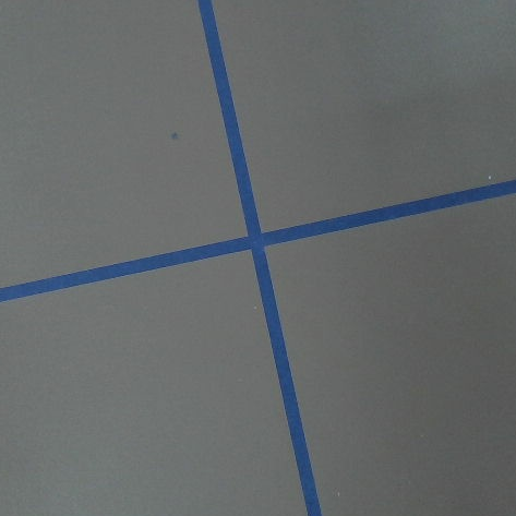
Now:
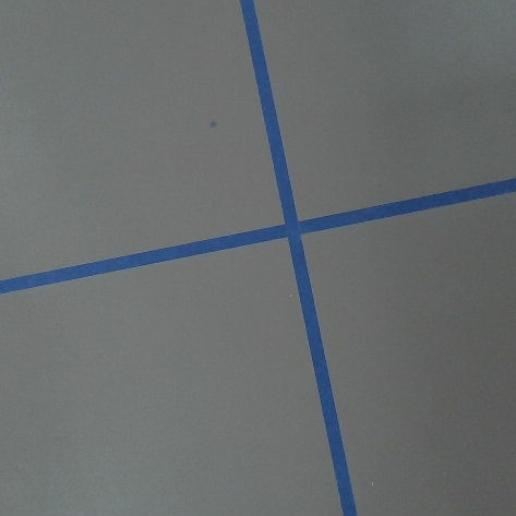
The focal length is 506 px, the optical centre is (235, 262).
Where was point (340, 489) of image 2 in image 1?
[307, 500]
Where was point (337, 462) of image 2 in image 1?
[303, 473]
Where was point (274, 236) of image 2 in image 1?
[237, 248]
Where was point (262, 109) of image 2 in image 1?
[224, 120]
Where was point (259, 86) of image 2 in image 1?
[220, 97]
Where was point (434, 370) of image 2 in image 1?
[398, 379]
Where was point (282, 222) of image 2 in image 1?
[245, 234]
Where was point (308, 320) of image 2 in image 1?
[272, 332]
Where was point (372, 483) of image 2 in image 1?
[338, 493]
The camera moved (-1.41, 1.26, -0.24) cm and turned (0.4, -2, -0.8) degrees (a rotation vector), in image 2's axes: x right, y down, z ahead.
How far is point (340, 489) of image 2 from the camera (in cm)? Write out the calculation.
Match in image 1: (307, 500)
Lens distortion: small
With the camera's turn undone = (307, 500) rotated by (-0.4, 2, 0.8) degrees = (322, 507)
Disparity in x = 322 − 340 = -18 px
Pixels from centre = 322 − 235 = 87 px
Depth = (focal length × move right − pixels from centre × move ahead) / disparity = (506 × (-1.41) − 87 × (-0.24)) / (-18) = (-713.46 − (-20.88)) / (-18) = -692.58 / (-18) = 38.5 cm
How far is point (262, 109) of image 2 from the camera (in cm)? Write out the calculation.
Match in image 1: (224, 120)
Lens distortion: small
With the camera's turn undone = (224, 120) rotated by (-0.4, 2, 0.8) degrees = (244, 124)
Disparity in x = 244 − 262 = -18 px
Pixels from centre = 244 − 235 = 9 px
Depth = (focal length × move right − pixels from centre × move ahead) / disparity = (506 × (-1.41) − 9 × (-0.24)) / (-18) = (-713.46 − (-2.16)) / (-18) = -711.3 / (-18) = 39.5 cm
